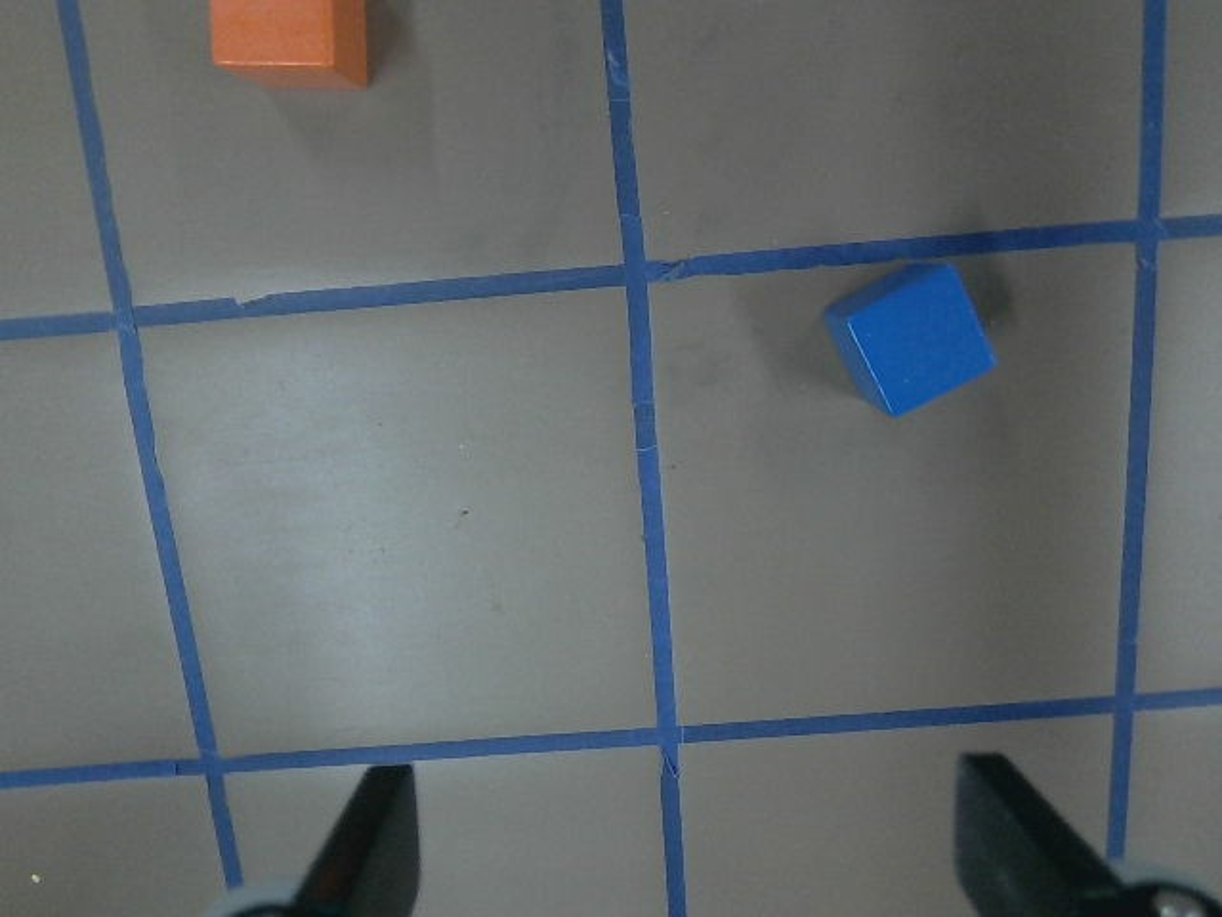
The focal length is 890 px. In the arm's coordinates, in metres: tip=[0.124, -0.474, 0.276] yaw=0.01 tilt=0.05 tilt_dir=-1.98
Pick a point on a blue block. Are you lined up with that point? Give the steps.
Blue block: at (911, 339)
Going straight down, the gripper lands at: (651, 489)
Gap right in the image ≈ 0.108 m
Gap up in the image ≈ 0.072 m
Image right, in the arm's axes = (cos(yaw), sin(yaw)) = (cos(0.01), sin(0.01)) = (1.000, 0.010)
Image up, in the arm's axes = (-sin(yaw), cos(yaw)) = (-0.010, 1.000)
Move = gap right × image right + gap up × image up = 0.108 × (1.000, 0.010) + 0.072 × (-0.010, 1.000) = (0.107, 0.073) m
New position = tip + move = (0.124, -0.474) + (0.107, 0.073) = (0.231, -0.401) m
Distance to move = √(0.107² + 0.073²) = 0.130 m
Lined up (within 0.02 m)? 0.130 ≥ 0.02, so no
